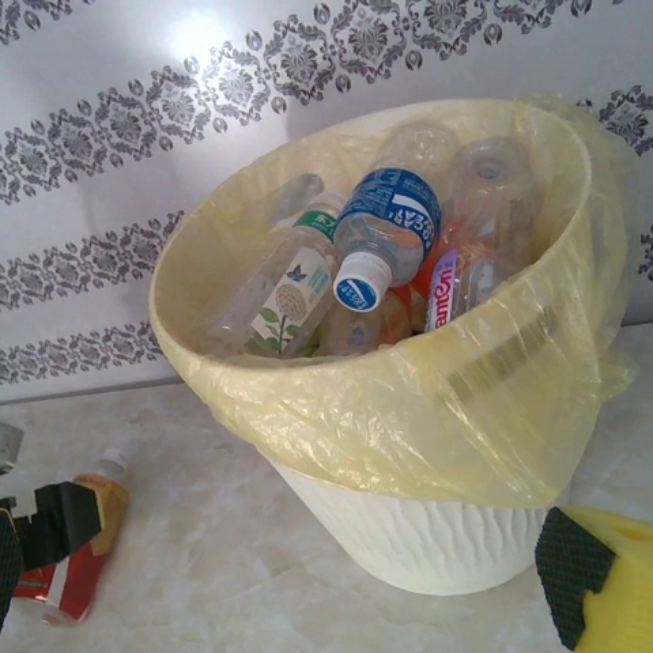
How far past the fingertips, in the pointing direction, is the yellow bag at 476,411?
11.2 cm.
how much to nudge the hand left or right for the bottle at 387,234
Probably 6.6 cm to the right.
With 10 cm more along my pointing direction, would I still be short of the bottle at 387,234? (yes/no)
yes
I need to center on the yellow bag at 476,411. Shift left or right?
Confirmed: right.
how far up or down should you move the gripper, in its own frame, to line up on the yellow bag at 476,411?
Move the gripper 5.1 cm down.
